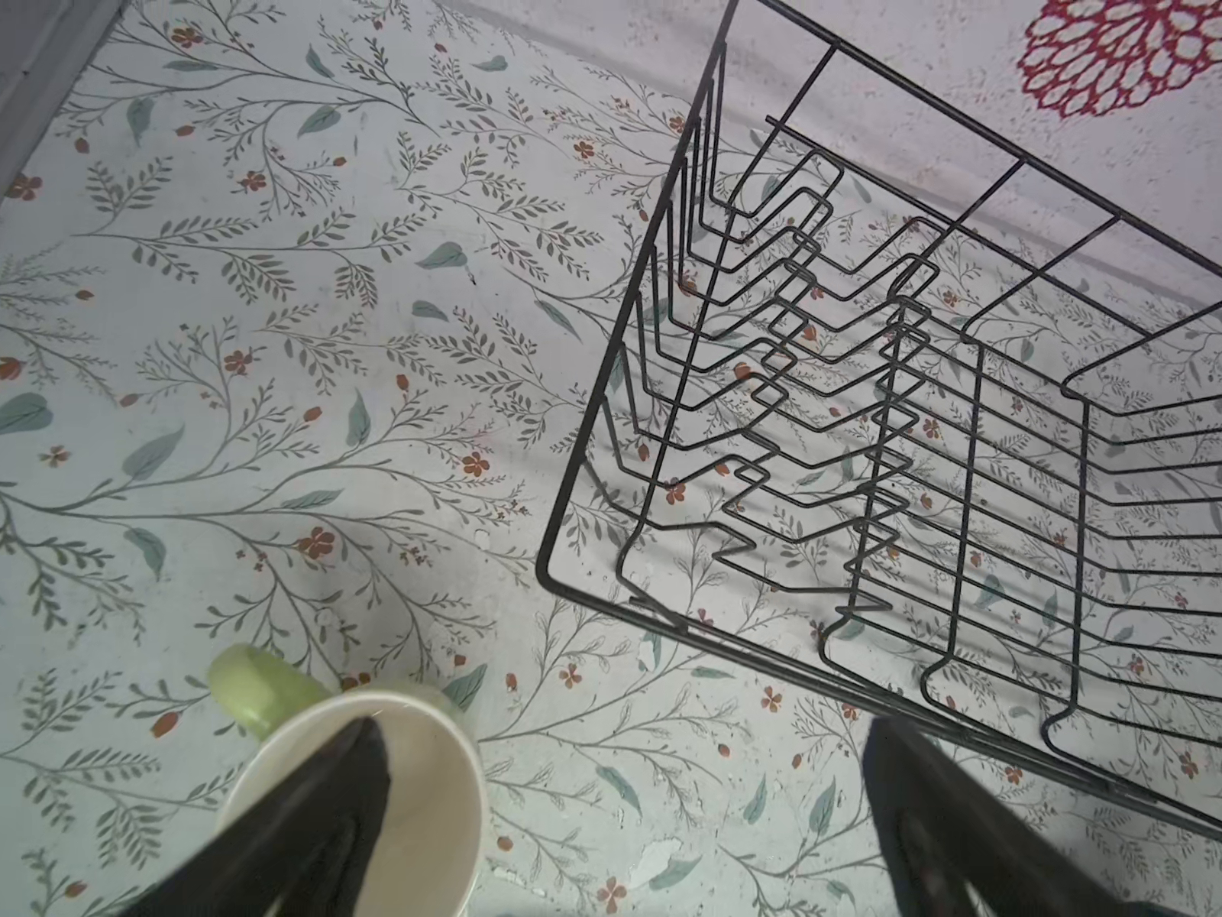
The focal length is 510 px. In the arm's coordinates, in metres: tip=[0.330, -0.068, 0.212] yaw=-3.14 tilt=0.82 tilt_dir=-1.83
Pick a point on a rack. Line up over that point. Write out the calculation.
Rack: pixel (938, 428)
Where the gripper would land: (526, 673)
Gap right in the picture: about 0.325 m
Gap up in the picture: about 0.168 m
Picture right, in the arm's axes = (cos(yaw), sin(yaw)) = (cos(-3.14), sin(-3.14)) = (-1.000, -0.002)
Picture up, in the arm's axes = (-sin(yaw), cos(yaw)) = (0.002, -1.000)
Move = gap right * picture right + gap up * picture up = 0.325 * (-1.000, -0.002) + 0.168 * (0.002, -1.000) = (-0.325, -0.169) m
New position = tip + move = (0.330, -0.068) + (-0.325, -0.169) = (0.005, -0.237) m
Length of the move = sqrt((-0.325)^2 + (-0.169)^2) = 0.366 m
Lined up before moving (within 0.02 m)? 0.366 >= 0.02, so no
